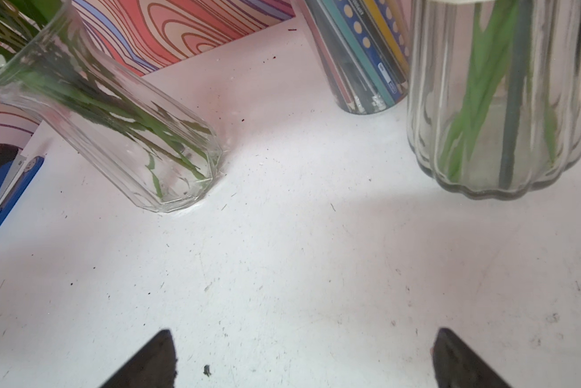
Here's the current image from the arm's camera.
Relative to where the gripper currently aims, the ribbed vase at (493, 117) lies 9.4 cm right and 4.5 cm up.
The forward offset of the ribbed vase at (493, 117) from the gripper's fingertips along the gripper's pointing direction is 8.6 cm.
